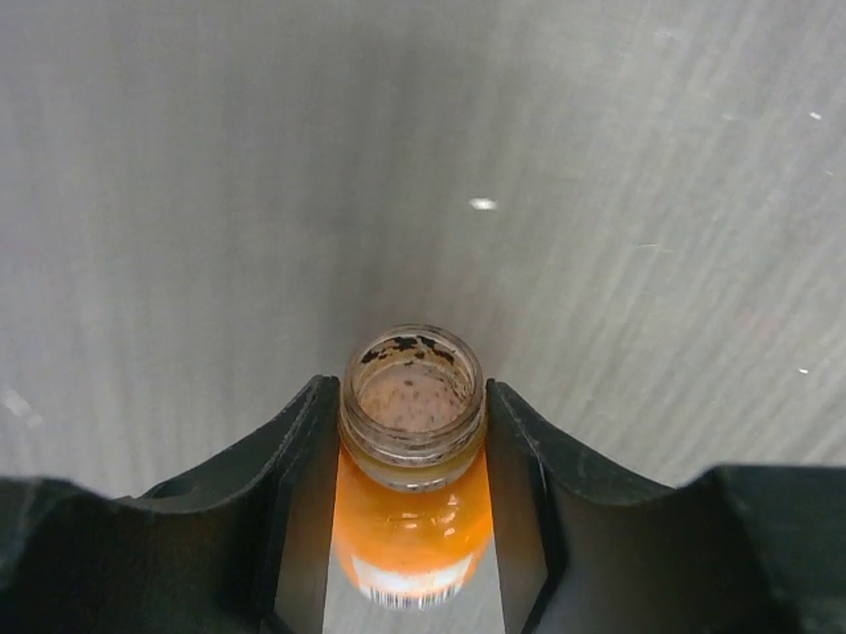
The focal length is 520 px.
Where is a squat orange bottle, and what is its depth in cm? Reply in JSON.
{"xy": [413, 502], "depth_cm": 13.5}
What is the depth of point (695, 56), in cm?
14.2
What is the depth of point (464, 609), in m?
0.298
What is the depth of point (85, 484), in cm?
27.4
